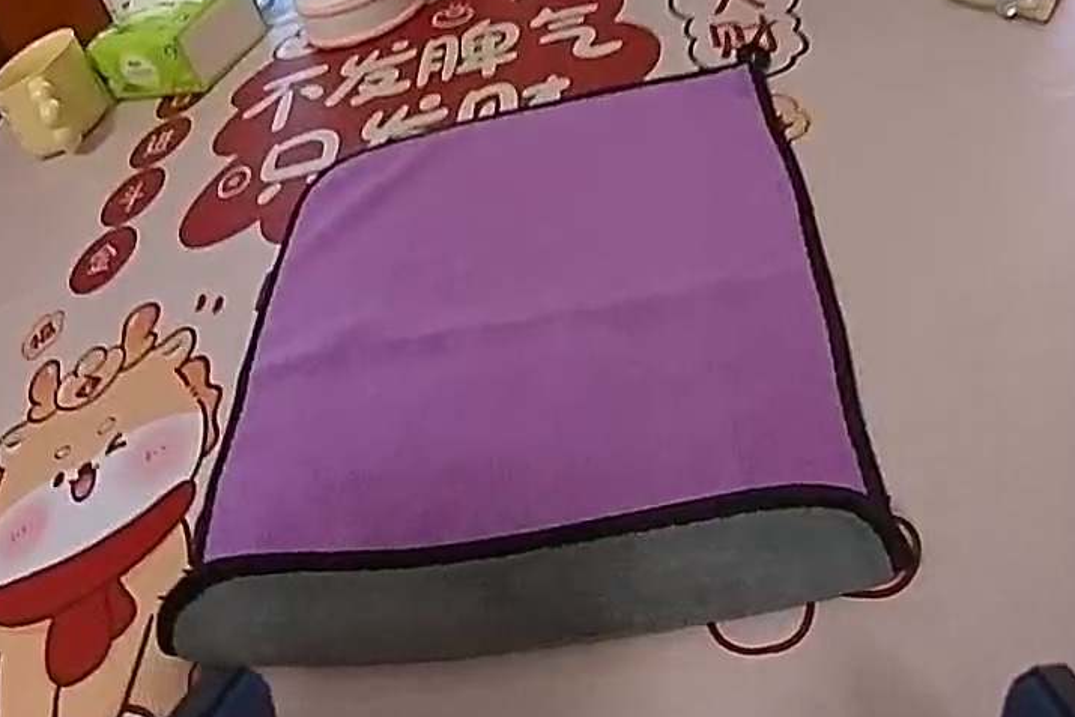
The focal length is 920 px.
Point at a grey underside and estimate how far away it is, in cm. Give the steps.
Pixel: (772, 558)
Opposite edges: (525, 550), (537, 648)
Apparent size = √((537 − 525)² + (648 − 550)²) = 99 px
Actual size ≈ 3.7 cm
Depth = focal length × actual size / apparent size = 920 × 3.7 / 99 = 34.4 cm
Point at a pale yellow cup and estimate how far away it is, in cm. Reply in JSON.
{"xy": [45, 90], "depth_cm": 61.2}
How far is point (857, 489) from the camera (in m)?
0.347
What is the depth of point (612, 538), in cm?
33.9
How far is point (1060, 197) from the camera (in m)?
0.430
